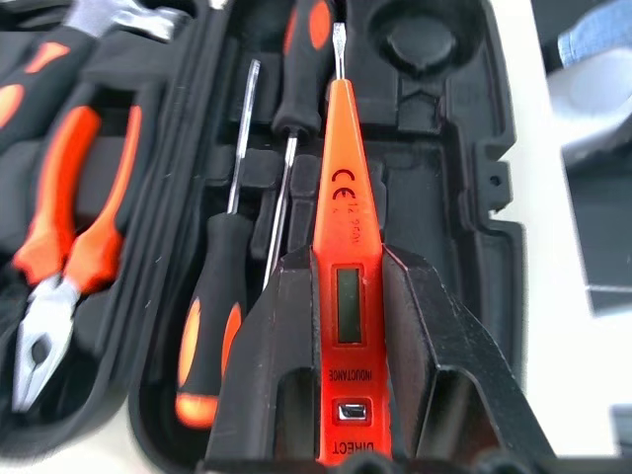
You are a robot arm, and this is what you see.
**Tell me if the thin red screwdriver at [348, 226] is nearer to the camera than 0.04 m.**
no

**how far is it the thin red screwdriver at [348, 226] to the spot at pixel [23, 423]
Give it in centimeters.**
14.7 cm

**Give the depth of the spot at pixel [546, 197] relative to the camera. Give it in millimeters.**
187 mm

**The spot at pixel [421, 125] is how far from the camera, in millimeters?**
188 mm

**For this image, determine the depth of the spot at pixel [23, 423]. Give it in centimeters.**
14.4 cm

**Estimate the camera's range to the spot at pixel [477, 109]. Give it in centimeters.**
17.8 cm

